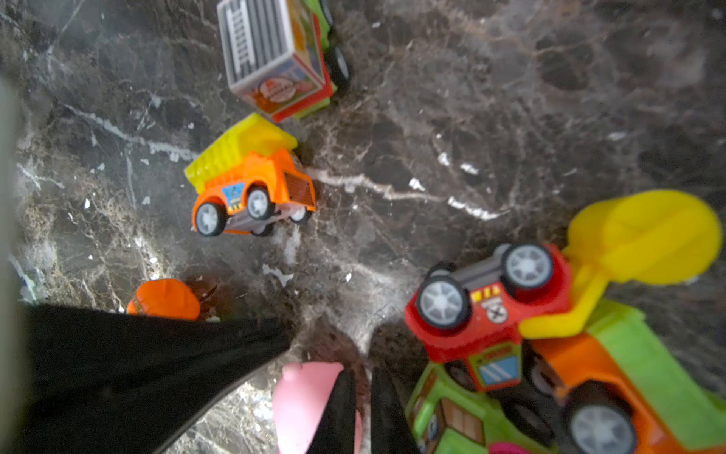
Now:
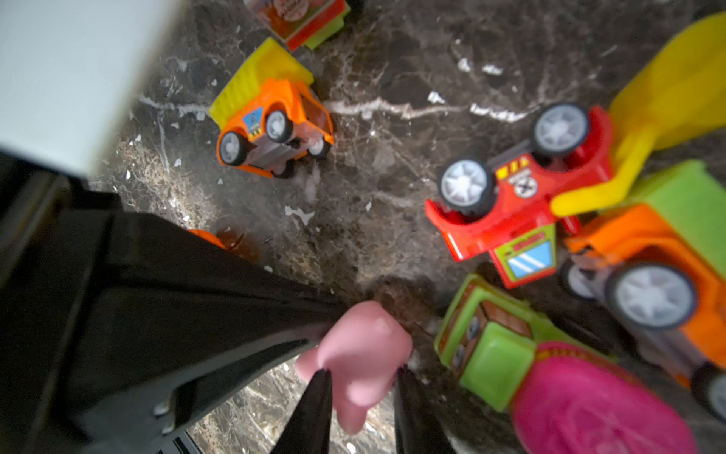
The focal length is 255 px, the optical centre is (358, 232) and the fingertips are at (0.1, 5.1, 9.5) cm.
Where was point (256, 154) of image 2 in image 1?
[235, 222]
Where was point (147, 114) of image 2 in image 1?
[113, 144]
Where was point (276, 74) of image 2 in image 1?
[259, 142]
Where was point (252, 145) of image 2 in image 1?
[231, 216]
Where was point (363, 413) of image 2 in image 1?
out of view
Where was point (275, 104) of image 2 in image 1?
[257, 182]
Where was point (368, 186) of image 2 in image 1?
[349, 257]
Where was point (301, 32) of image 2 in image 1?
[287, 109]
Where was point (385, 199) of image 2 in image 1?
[365, 273]
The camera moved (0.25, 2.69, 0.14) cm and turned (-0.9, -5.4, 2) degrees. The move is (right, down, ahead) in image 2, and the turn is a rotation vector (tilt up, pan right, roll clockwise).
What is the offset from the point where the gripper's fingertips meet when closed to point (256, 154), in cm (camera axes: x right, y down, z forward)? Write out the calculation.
Same point in image 1: (235, 222)
Lens distortion: small
Without the rotation = (235, 222) rotated by (0.9, 5.4, -2) degrees = (263, 222)
Disparity in y = 222 − 154 = 68 px
Pixels from centre = 222 − 232 = -10 px
Depth = (focal length × move down − pixels from centre × move ahead) / disparity = (255 × 2.69 − (-10) × 0.14) / 68 = (685.95 − (-1.4)) / 68 = 687.35 / 68 = 10.1 cm
Right of the camera ≈ -4.1 cm
Down from the camera ≈ -2.9 cm
Offset = (right, down, depth) − fingertips = (-4.1, -2.9, 10.1) − (0.1, 5.1, 9.5) = (-4.2, -8.0, 0.6) cm
Is that point where the fingertips would close? no
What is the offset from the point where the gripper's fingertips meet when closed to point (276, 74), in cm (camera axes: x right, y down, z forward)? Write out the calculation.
Same point in image 1: (259, 142)
Lens distortion: small
Without the rotation = (259, 142) rotated by (0.9, 5.4, -2) degrees = (282, 143)
Disparity in y = 143 − 74 = 69 px
Pixels from centre = 143 − 232 = -89 px
Depth = (focal length × move down − pixels from centre × move ahead) / disparity = (255 × 2.69 − (-89) × 0.14) / 69 = (685.95 − (-12.46)) / 69 = 698.41 / 69 = 10.1 cm
Right of the camera ≈ -3.3 cm
Down from the camera ≈ -5.9 cm
Offset = (right, down, depth) − fingertips = (-3.3, -5.9, 10.1) − (0.1, 5.1, 9.5) = (-3.4, -11.0, 0.6) cm
Is that point where the fingertips would close? no
